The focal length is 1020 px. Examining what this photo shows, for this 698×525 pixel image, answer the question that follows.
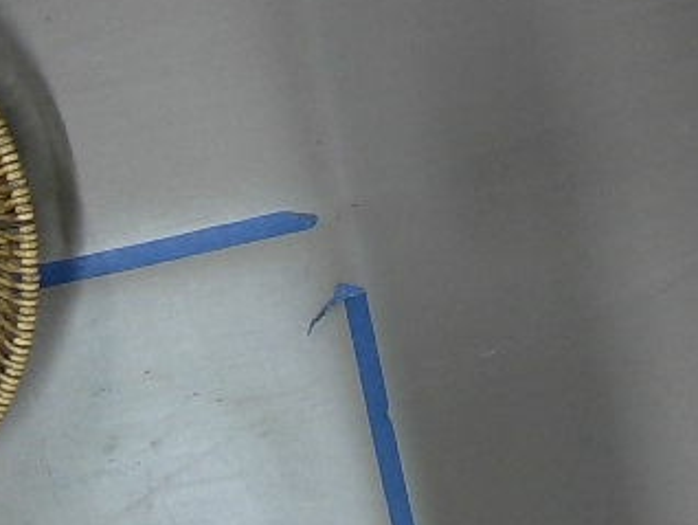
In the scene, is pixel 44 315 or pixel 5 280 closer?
pixel 5 280

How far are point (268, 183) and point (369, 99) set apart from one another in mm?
53

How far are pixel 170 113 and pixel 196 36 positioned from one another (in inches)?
1.26

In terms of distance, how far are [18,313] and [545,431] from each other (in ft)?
0.731

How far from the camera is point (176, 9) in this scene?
16.28 inches

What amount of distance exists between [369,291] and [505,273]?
2.26 inches

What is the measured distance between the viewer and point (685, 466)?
43.6 cm

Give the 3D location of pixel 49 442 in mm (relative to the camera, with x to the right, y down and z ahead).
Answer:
(-129, 78, 432)

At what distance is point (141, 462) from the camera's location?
1.423 ft

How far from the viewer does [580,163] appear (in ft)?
1.382

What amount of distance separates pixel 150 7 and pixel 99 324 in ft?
0.427

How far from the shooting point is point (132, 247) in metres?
0.423

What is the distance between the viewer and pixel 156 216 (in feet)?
1.385

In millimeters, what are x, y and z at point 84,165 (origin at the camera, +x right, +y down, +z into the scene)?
(-108, -39, 420)

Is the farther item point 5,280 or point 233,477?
point 233,477

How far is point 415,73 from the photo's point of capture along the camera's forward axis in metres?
0.417

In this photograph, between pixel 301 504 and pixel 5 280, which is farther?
pixel 301 504

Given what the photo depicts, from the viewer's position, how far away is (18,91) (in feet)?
1.365

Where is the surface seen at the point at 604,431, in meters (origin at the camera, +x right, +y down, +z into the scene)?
(0.110, 0.073, 0.434)

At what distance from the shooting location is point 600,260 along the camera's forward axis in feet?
1.397

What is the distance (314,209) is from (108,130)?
9.0cm
